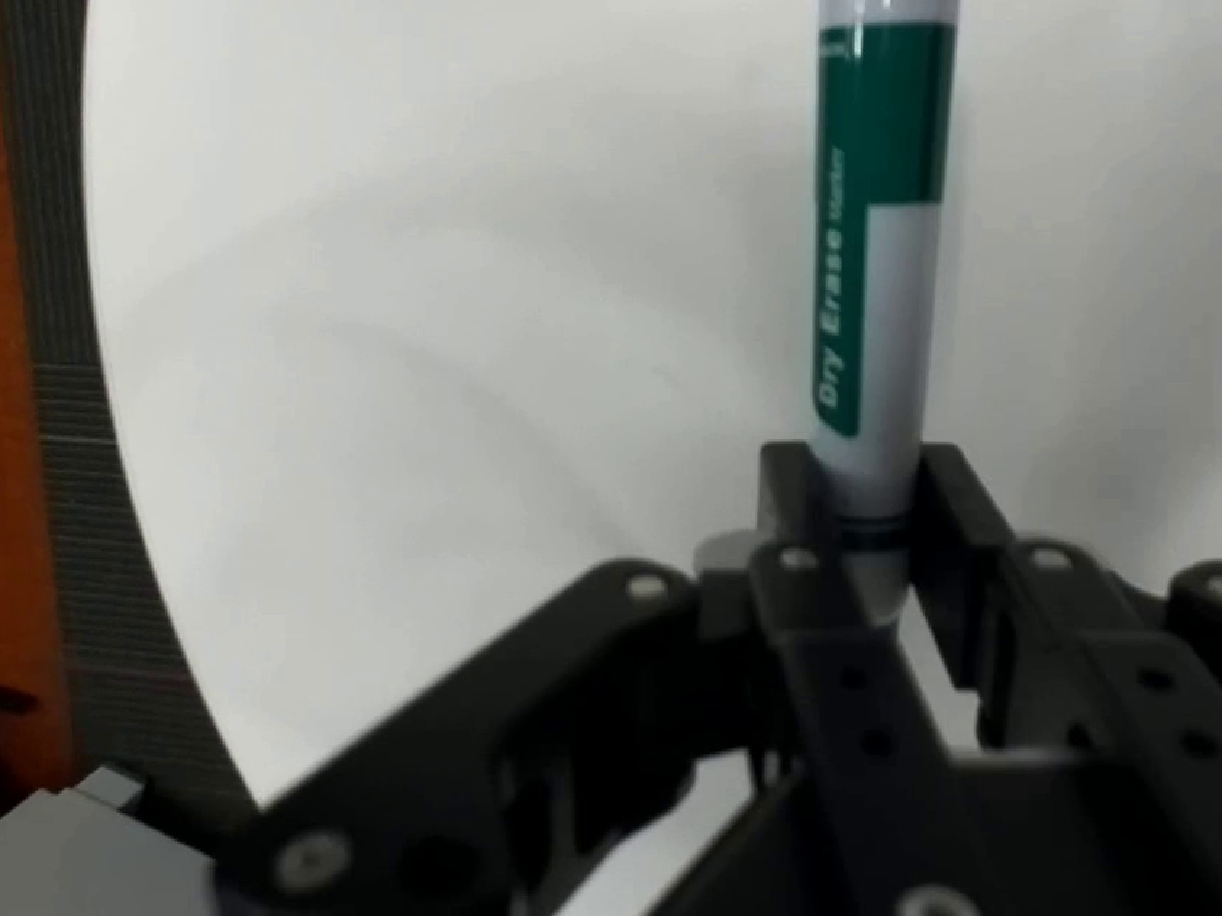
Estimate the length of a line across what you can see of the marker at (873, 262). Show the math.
Real size ~ 1.7 cm
Opposite edges: (814, 258), (936, 268)
Size in pixels = sqrt((936 - 814)**2 + (268 - 258)**2) = 122 px
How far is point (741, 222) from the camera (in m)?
0.217
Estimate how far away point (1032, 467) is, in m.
0.218
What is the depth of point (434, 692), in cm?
10.3
